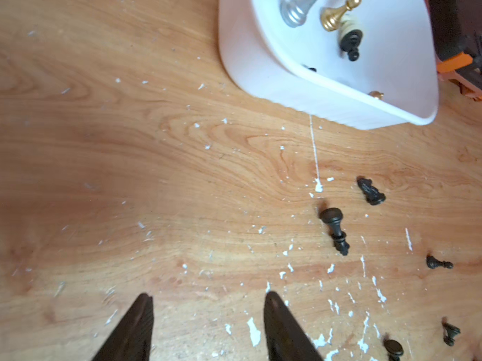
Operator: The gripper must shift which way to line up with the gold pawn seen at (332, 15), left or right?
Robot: right
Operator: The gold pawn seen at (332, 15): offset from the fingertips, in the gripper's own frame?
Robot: 14.1 centimetres right / 11.1 centimetres up / 25.1 centimetres forward
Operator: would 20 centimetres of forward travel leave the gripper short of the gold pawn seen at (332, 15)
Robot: yes
